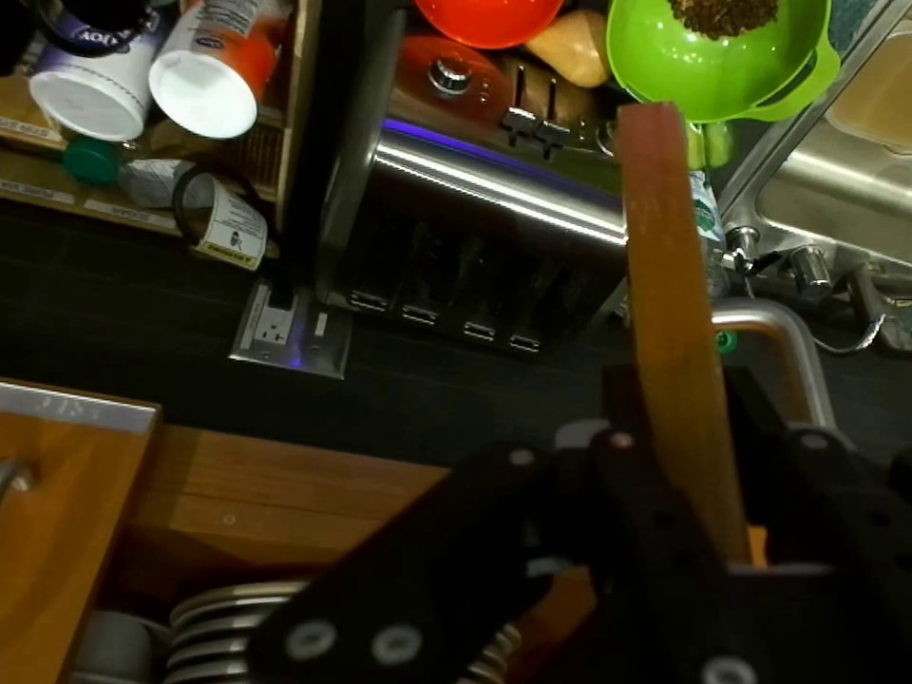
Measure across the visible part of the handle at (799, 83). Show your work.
Real span ≈ 9.2 cm
Edge pixels: (765, 120), (833, 49)
Span in the image = √((833 - 765)² + (120 - 49)²) = 98 px
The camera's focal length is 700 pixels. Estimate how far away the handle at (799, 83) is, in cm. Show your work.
Distance = focal length × real span / span in the image = 700 × 9.2 / 98 = 65.7 cm
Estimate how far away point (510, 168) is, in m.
0.65
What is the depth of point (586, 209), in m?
0.67
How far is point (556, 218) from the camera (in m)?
0.66
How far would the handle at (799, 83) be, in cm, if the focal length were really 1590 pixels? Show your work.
Distance = focal length × real span / span in the image = 1590 × 9.2 / 98 = 149.3 cm
